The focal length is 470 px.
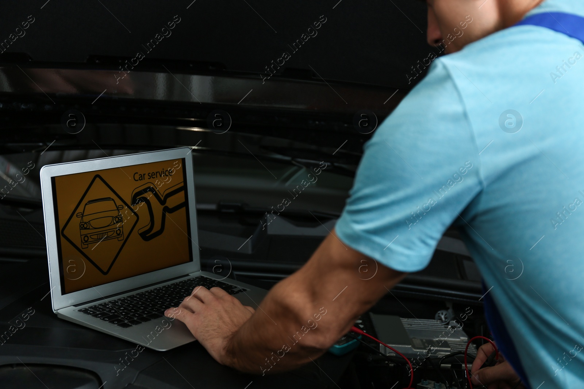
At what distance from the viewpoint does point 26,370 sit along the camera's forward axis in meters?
0.83

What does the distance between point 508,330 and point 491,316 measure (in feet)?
0.17

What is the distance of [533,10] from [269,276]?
37.2 inches

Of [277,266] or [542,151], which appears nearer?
[542,151]

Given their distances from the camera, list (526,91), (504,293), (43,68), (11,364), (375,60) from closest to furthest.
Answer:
(526,91)
(504,293)
(11,364)
(43,68)
(375,60)

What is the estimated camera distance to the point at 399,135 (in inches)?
19.2

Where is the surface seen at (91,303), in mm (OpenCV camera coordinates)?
(-444, 241, 1041)

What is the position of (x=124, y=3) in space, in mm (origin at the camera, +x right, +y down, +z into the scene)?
(-486, -555, 1370)

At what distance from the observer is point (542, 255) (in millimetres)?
524

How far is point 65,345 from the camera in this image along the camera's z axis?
0.86 metres

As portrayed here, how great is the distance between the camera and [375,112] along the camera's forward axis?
1.25 m

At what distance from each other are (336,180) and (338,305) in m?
1.01

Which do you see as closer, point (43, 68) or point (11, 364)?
point (11, 364)

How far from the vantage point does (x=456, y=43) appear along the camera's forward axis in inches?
25.2

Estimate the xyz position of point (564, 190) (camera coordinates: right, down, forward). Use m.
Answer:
(0.29, 0.00, 0.51)

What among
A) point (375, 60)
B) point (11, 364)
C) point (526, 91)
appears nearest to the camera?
point (526, 91)

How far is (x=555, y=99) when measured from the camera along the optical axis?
0.51 metres

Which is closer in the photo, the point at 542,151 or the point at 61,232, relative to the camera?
the point at 542,151

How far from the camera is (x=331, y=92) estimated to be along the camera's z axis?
1255mm

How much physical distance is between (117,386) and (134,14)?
3.46ft

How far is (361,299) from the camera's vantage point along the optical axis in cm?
58

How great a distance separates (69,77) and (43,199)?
38 centimetres

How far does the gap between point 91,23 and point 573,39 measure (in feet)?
4.26
